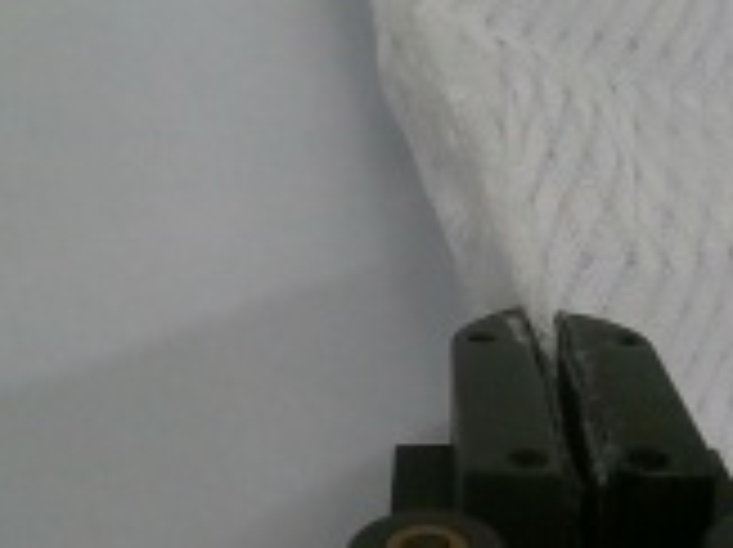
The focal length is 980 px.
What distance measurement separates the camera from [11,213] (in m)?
0.138

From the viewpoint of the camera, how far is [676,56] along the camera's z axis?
178 millimetres

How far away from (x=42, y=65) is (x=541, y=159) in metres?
0.076

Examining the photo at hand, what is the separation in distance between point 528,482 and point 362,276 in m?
0.071

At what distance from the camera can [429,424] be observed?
0.137 metres

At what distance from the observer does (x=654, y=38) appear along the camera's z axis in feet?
0.583

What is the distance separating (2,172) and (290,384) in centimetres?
4.8

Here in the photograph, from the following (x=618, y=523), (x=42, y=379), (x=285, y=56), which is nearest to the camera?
(x=618, y=523)

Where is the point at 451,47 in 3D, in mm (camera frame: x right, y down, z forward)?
(14, -36, 160)

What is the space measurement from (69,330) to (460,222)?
5.5 centimetres

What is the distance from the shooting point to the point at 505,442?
85 mm

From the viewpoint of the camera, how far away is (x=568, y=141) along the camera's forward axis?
16.3 centimetres

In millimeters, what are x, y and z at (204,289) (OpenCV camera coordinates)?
(-22, 3, 141)

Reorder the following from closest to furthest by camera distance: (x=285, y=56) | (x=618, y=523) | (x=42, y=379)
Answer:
(x=618, y=523) < (x=42, y=379) < (x=285, y=56)

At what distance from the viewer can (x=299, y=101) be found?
15.6 centimetres

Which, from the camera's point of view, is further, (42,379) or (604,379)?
(42,379)

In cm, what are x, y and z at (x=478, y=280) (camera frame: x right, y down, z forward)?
(1.6, 0.1, 13.7)

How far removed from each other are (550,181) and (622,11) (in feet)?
0.133

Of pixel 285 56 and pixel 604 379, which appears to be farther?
pixel 285 56

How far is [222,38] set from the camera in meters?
0.156

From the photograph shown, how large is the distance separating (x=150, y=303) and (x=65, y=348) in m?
0.013

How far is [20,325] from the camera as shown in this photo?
132mm

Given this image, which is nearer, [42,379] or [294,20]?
[42,379]
